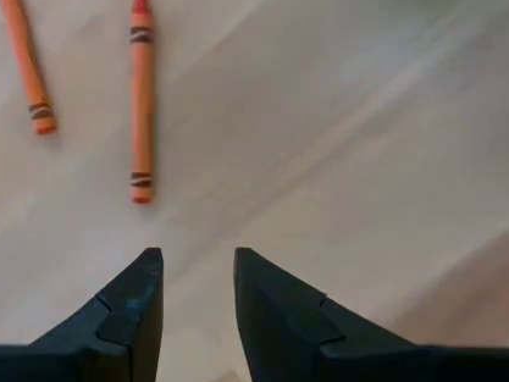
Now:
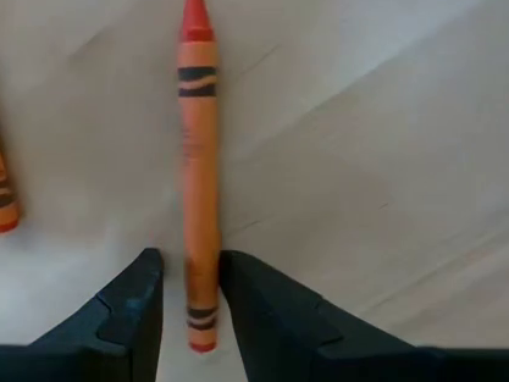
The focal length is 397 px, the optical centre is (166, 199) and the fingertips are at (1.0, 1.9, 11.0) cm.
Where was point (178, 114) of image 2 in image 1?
[129, 53]
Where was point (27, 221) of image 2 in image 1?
[59, 131]
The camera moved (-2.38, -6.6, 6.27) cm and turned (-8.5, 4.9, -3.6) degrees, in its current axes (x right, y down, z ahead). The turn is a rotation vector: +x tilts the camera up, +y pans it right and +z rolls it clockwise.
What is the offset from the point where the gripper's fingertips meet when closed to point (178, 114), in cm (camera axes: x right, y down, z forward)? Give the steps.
Match in image 1: (129, 53)
Lens distortion: small
With the camera's turn undone = (129, 53) rotated by (8.5, -4.9, 3.6) degrees = (102, -24)
Disparity in y = -24 - 114 = -138 px
Pixels from centre = -24 - 199 = -223 px
Depth = (focal length * move down - pixels from centre * move ahead) / disparity = (397 * (-6.6) - (-223) * 6.27) / (-138) = (-2620.2 - (-1398.21)) / (-138) = -1221.99 / (-138) = 8.9 cm
Right of the camera = (x - centre x) * depth / focal length = (178 - 166) * 8.9 / 397 = 0.3 cm
Down from the camera = (y - centre y) * depth / focal length = (114 - 199) * 8.9 / 397 = -1.9 cm
Offset = (right, down, depth) - fingertips = (0.3, -1.9, 8.9) - (1.0, 1.9, 11.0) = (-0.7, -3.8, -2.1) cm
Between the fingers? no
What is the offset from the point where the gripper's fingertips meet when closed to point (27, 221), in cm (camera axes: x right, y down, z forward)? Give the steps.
Match in image 1: (59, 131)
Lens distortion: small
With the camera's turn undone = (59, 131) rotated by (8.5, -4.9, 3.6) degrees = (23, 57)
Disparity in y = 57 - 221 = -164 px
Pixels from centre = 57 - 199 = -142 px
Depth = (focal length * move down - pixels from centre * move ahead) / disparity = (397 * (-6.6) - (-142) * 6.27) / (-164) = (-2620.2 - (-890.34)) / (-164) = -1729.86 / (-164) = 10.5 cm
Right of the camera = (x - centre x) * depth / focal length = (27 - 166) * 10.5 / 397 = -3.7 cm
Down from the camera = (y - centre y) * depth / focal length = (221 - 199) * 10.5 / 397 = 0.6 cm
Offset = (right, down, depth) - fingertips = (-3.7, 0.6, 10.5) - (1.0, 1.9, 11.0) = (-4.7, -1.3, -0.5) cm
Between the fingers? maybe
